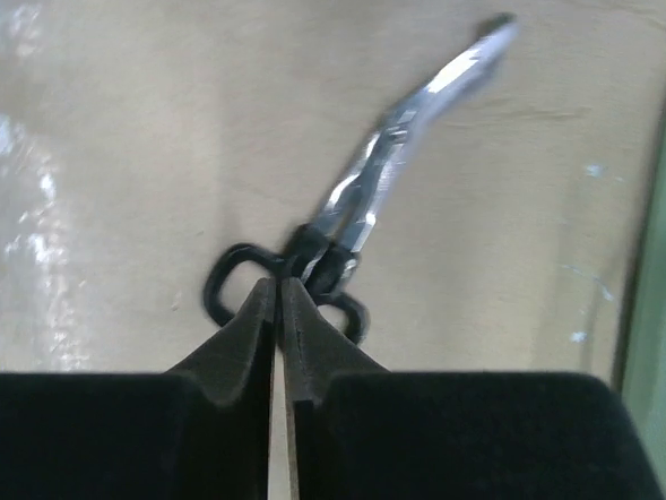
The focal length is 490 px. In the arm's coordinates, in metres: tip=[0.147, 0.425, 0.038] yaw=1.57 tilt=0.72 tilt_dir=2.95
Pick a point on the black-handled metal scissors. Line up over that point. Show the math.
Black-handled metal scissors: pixel (316, 259)
Spot straight below the gripper: (267, 264)
Gap right in the image ≈ 0.017 m
Gap up in the image ≈ 0.001 m
Image right, in the arm's axes = (cos(yaw), sin(yaw)) = (cos(1.57), sin(1.57)) = (0.001, 1.000)
Image up, in the arm's axes = (-sin(yaw), cos(yaw)) = (-1.000, 0.001)
Move = gap right * image right + gap up * image up = 0.017 * (0.001, 1.000) + 0.001 * (-1.000, 0.001) = (-0.001, 0.017) m
New position = tip + move = (0.147, 0.425) + (-0.001, 0.017) = (0.146, 0.442) m
Length of the move = sqrt((-0.001)^2 + 0.017^2) = 0.017 m
Lined up already (within 0.02 m)? 0.017 < 0.02, so yes
